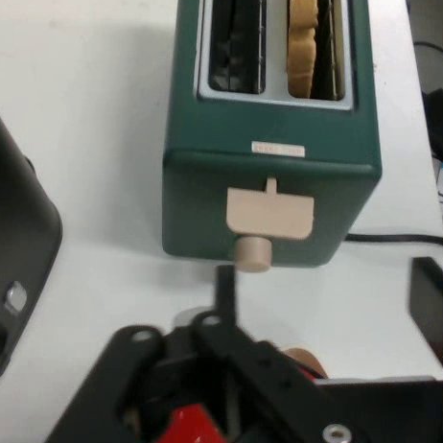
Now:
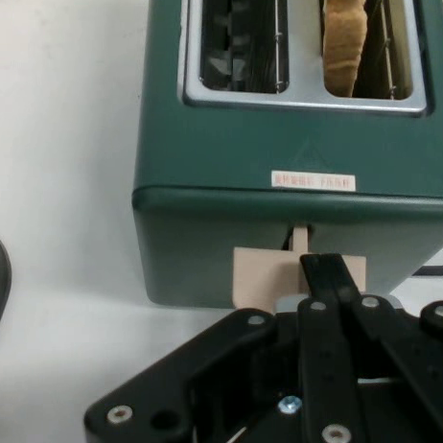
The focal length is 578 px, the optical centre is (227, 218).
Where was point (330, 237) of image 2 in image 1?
[288, 188]
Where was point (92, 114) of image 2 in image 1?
[122, 116]
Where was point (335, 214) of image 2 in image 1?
[291, 170]
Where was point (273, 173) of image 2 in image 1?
[253, 143]
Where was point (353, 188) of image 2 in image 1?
[303, 155]
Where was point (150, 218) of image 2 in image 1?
[173, 170]
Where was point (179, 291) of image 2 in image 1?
[187, 239]
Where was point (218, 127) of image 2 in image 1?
[218, 114]
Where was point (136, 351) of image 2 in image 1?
[153, 288]
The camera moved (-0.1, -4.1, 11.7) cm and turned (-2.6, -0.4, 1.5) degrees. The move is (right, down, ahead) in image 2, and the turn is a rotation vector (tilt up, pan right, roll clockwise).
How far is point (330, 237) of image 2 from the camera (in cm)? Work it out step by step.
Same point in image 1: (288, 188)
Lens distortion: small
Corrected for the turn = (288, 188) rotated by (2.6, 0.4, -1.5) degrees = (291, 160)
Parallax in y = 160 − 237 = -77 px
Pixels from centre = 160 − 218 = -58 px
Depth = (focal length × move down − pixels from centre × move ahead) ÷ parallax = (578 × (-4.1) − (-58) × 11.7) ÷ (-77) = (-2369.8 − (-678.6)) ÷ (-77) = -1691.2 ÷ (-77) = 22.0 cm
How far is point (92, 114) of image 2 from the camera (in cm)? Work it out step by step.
Same point in image 1: (122, 116)
Lens distortion: small
Corrected for the turn = (122, 116) rotated by (2.6, 0.4, -1.5) degrees = (122, 92)
Parallax in x = 122 − 92 = 30 px
Pixels from centre = 122 − 227 = -105 px
Depth = (focal length × move right − pixels from centre × move ahead) ÷ parallax = (578 × (-0.1) − (-105) × 11.7) ÷ 30 = (-57.8 − (-1228.5)) ÷ 30 = 1170.7 ÷ 30 = 39.0 cm
